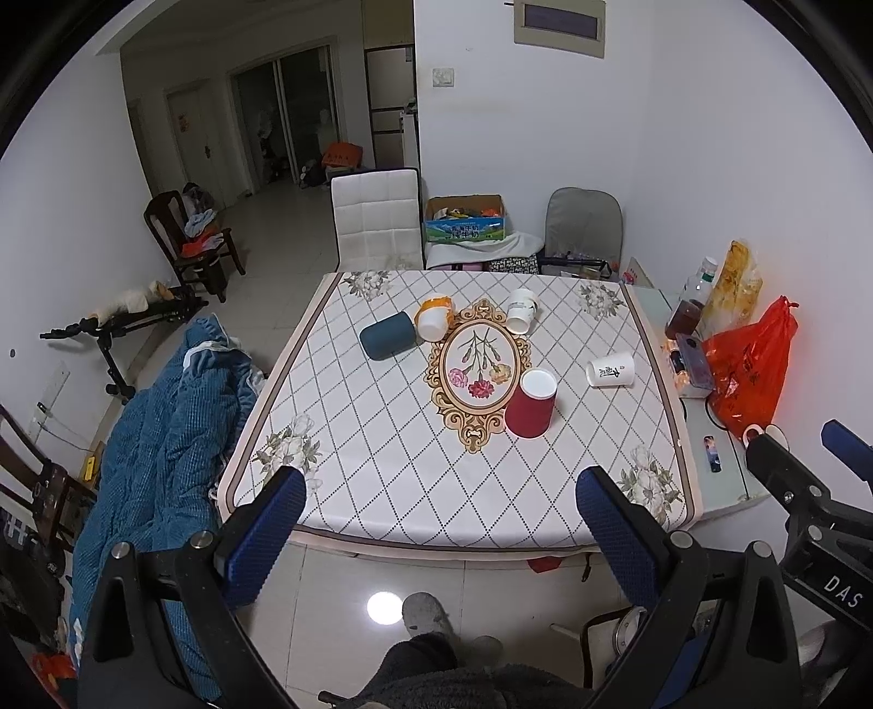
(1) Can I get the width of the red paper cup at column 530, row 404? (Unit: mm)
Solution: It measures about 69 mm.
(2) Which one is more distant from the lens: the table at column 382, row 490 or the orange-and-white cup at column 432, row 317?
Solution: That would be the orange-and-white cup.
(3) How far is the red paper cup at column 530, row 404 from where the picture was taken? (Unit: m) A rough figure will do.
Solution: I'd say 0.48 m.
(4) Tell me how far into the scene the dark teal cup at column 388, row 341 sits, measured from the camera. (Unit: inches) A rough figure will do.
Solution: 25 in.
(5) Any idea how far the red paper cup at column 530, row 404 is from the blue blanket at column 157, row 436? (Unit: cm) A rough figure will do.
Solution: Straight line: 118 cm.
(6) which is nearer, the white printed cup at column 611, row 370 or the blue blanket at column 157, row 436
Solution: The white printed cup is nearer the lens.
